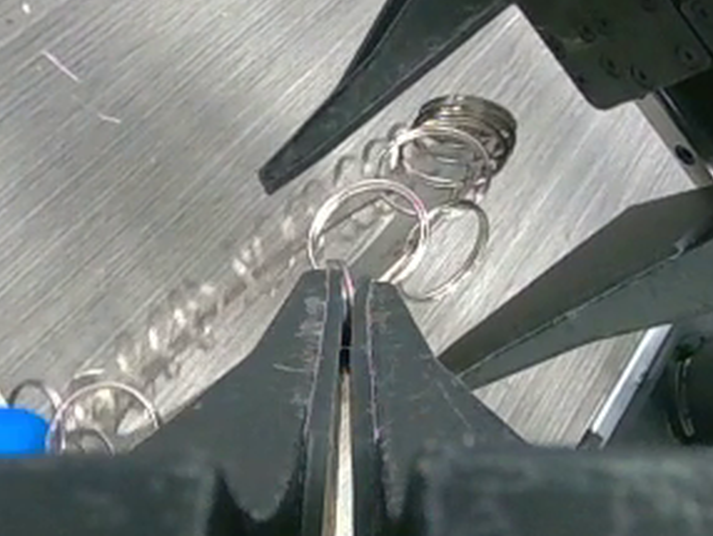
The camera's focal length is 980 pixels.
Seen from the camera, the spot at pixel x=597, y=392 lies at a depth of 459 mm.
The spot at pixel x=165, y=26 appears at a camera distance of 386 mm.
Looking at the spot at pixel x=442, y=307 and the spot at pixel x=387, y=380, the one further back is the spot at pixel x=442, y=307.
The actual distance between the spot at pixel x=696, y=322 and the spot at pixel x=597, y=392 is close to 74 mm.
